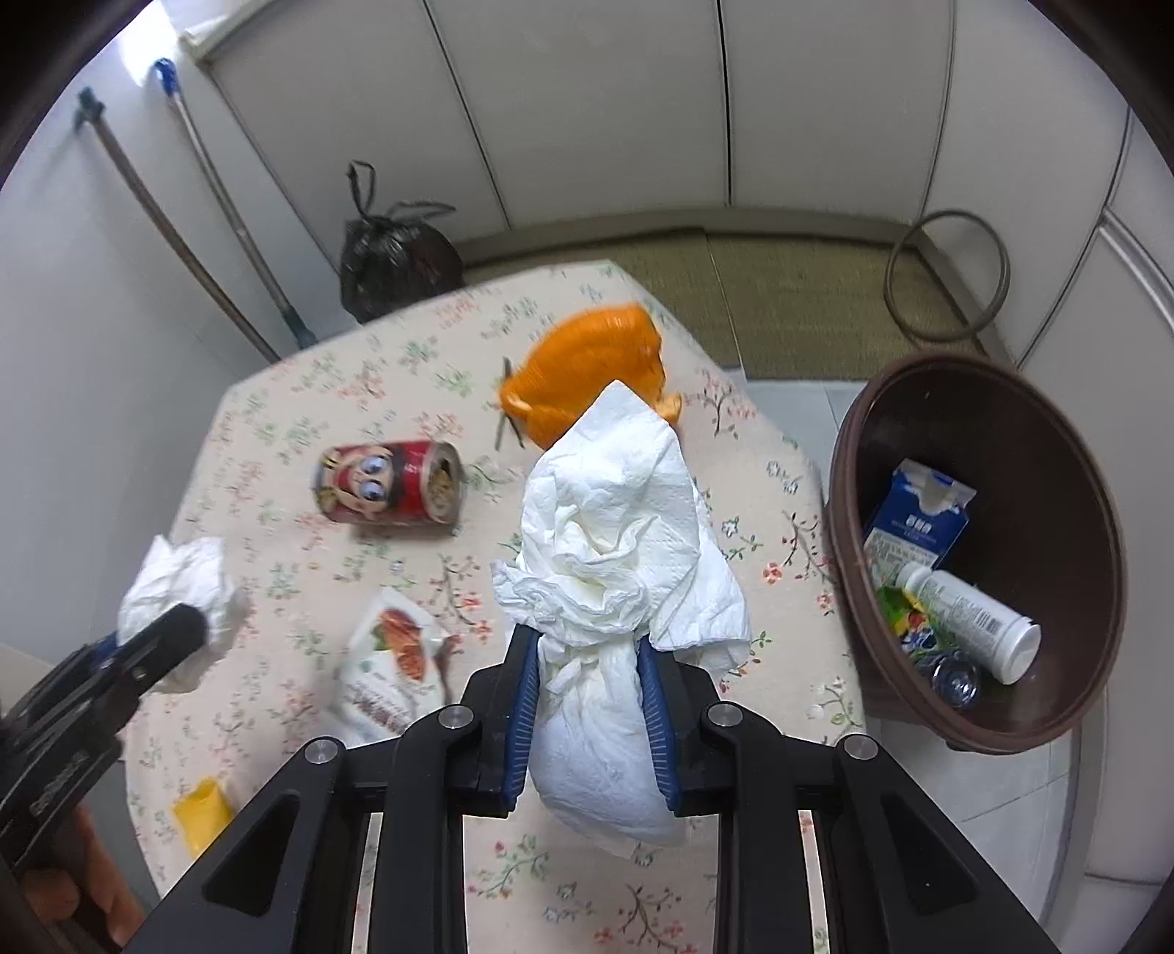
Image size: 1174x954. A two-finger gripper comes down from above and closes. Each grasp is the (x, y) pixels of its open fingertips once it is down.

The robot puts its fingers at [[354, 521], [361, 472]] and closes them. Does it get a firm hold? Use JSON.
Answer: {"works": false, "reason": "too_narrow"}

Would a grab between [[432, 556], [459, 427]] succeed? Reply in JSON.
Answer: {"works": true}

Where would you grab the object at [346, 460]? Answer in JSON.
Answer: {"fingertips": [[372, 563], [404, 434]]}

